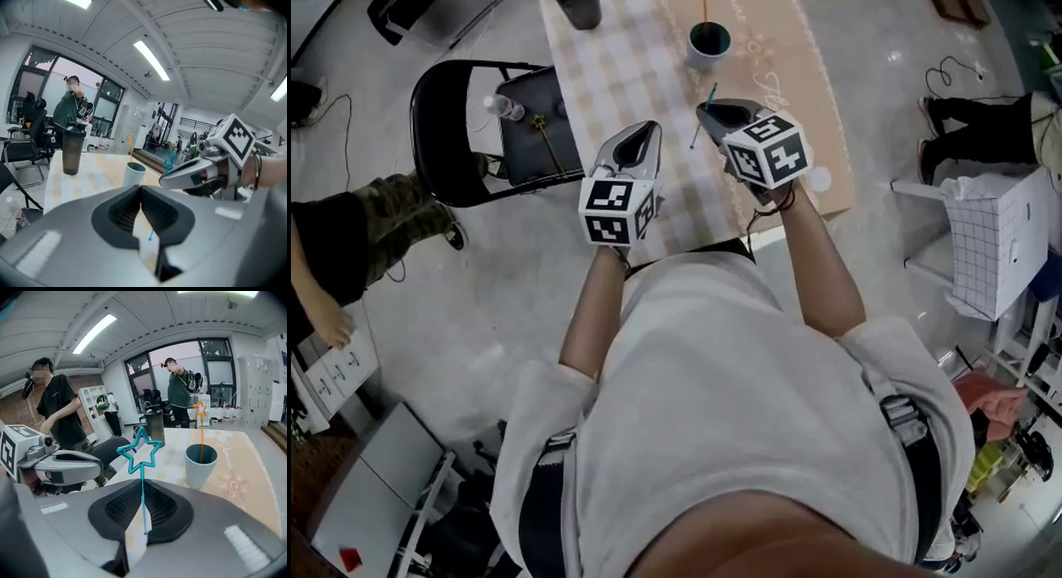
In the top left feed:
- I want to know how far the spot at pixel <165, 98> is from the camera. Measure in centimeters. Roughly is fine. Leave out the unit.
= 336
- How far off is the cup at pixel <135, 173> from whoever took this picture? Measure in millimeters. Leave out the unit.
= 281
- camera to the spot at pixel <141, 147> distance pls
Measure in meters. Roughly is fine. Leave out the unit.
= 3.93
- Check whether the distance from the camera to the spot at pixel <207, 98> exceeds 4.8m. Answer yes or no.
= no
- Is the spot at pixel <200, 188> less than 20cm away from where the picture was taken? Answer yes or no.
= yes
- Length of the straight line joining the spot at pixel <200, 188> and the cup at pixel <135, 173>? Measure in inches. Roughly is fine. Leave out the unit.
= 8
